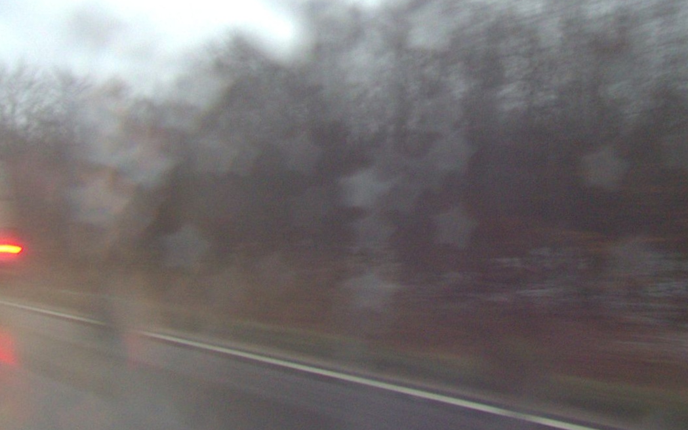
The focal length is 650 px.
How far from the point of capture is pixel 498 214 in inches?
532

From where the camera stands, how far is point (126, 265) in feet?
88.9

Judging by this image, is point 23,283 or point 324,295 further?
point 324,295

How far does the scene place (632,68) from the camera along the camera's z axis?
11.0 m

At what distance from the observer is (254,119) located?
27.6m

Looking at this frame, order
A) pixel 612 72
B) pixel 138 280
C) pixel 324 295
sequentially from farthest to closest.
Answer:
pixel 138 280
pixel 324 295
pixel 612 72

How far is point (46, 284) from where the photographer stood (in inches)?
444

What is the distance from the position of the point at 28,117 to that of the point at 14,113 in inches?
110

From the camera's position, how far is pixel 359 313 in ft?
50.6

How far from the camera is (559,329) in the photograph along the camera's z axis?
1705cm

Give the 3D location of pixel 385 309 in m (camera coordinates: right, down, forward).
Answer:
(0.90, 1.91, 13.56)

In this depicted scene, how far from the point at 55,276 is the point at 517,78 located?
10.0 meters

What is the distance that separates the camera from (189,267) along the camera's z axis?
23.8 m

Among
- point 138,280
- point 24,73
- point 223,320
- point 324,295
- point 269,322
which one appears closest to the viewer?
point 324,295

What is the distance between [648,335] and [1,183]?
47.3 ft

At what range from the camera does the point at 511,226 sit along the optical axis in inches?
496

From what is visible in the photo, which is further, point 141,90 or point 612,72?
point 141,90

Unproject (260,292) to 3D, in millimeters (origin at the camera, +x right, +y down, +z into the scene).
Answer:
(-2169, 2014, 17783)

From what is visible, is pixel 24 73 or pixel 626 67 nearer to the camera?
pixel 626 67

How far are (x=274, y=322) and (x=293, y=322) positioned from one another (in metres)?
0.49

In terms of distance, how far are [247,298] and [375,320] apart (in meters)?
3.55

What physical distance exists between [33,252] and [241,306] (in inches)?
289

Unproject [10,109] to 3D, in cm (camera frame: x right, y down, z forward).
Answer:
(-2047, -635, 4281)
